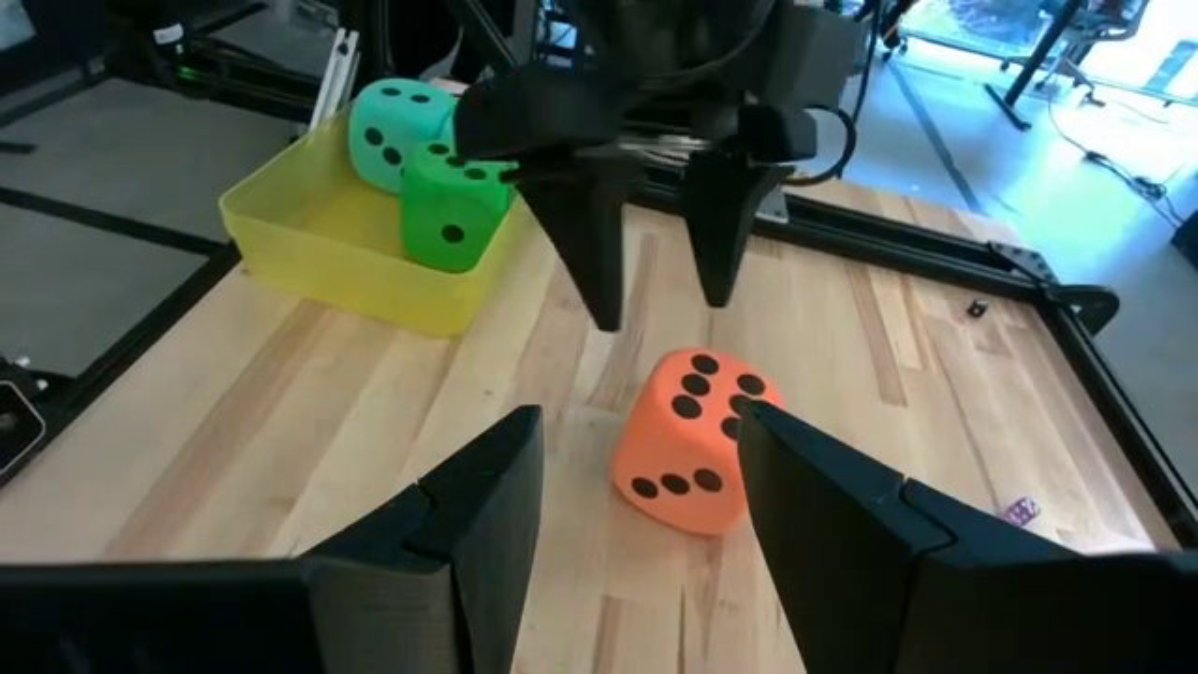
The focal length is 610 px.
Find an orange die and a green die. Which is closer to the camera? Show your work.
Orange die: at (676, 467), depth ≈ 33.1 cm
Green die: at (455, 205), depth ≈ 45.4 cm
Comparison: 33.1 < 45.4
Answer: orange die
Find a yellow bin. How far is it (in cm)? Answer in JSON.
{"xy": [306, 242], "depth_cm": 41.1}
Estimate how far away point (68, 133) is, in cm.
204.0
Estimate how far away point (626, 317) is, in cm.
50.2
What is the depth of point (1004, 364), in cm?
54.7
